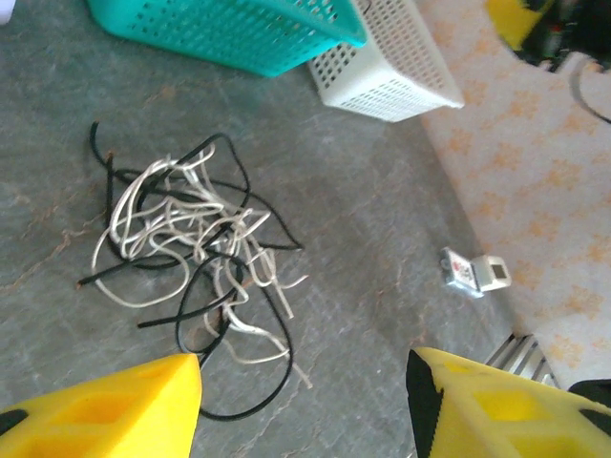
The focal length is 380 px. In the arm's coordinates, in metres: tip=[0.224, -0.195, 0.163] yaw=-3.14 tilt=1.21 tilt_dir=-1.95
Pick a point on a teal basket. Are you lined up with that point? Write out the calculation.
Teal basket: pixel (263, 37)
Going straight down, the gripper lands at: (96, 423)
Error right in the image ≈ 0.027 m
Error up in the image ≈ 0.298 m
Image right, in the arm's axes = (cos(yaw), sin(yaw)) = (cos(-3.14), sin(-3.14)) = (-1.000, -0.002)
Image up, in the arm's axes = (-sin(yaw), cos(yaw)) = (0.002, -1.000)
Move = error right × image right + error up × image up = 0.027 × (-1.000, -0.002) + 0.298 × (0.002, -1.000) = (-0.026, -0.298) m
Target = tip + move = (0.224, -0.195) + (-0.026, -0.298) = (0.198, -0.493) m
Length of the move = √((-0.026)² + (-0.298)²) = 0.299 m
Lined up (within 0.02 m)? 0.299 ≥ 0.02, so no
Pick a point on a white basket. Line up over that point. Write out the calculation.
White basket: pixel (395, 78)
Going straight down, the gripper lands at: (96, 423)
Error right in the image ≈ 0.171 m
Error up in the image ≈ 0.338 m
Image right, in the arm's axes = (cos(yaw), sin(yaw)) = (cos(-3.14), sin(-3.14)) = (-1.000, -0.002)
Image up, in the arm's axes = (-sin(yaw), cos(yaw)) = (0.002, -1.000)
Move = error right × image right + error up × image up = 0.171 × (-1.000, -0.002) + 0.338 × (0.002, -1.000) = (-0.170, -0.338) m
Target = tip + move = (0.224, -0.195) + (-0.170, -0.338) = (0.054, -0.533) m
Length of the move = √((-0.170)² + (-0.338)²) = 0.378 m
Lined up before moving (within 0.02 m)? 0.378 ≥ 0.02, so no
